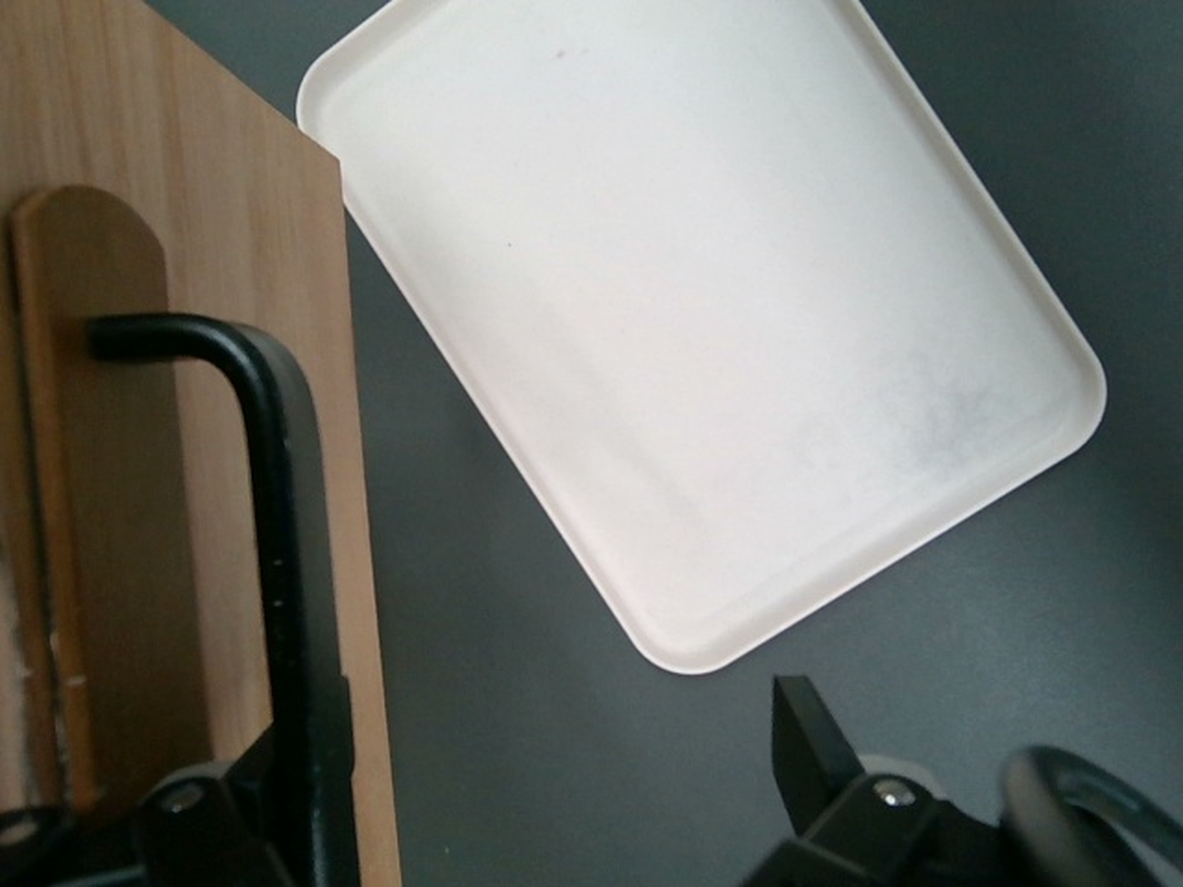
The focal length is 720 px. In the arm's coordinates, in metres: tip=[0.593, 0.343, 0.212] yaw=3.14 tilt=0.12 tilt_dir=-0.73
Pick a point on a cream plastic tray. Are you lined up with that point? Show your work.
Cream plastic tray: at (688, 231)
Where the gripper would land: (622, 522)
Offset right in the picture ≈ 0.038 m
Offset up in the picture ≈ 0.150 m
Picture right, in the arm's axes = (cos(yaw), sin(yaw)) = (cos(3.14), sin(3.14)) = (-1.000, 0.002)
Picture up, in the arm's axes = (-sin(yaw), cos(yaw)) = (-0.002, -1.000)
Move = offset right × picture right + offset up × picture up = 0.038 × (-1.000, 0.002) + 0.150 × (-0.002, -1.000) = (-0.038, -0.150) m
New position = tip + move = (0.593, 0.343) + (-0.038, -0.150) = (0.555, 0.193) m
Distance to move = √((-0.038)² + (-0.150)²) = 0.155 m
Lined up (within 0.02 m)? 0.155 ≥ 0.02, so no
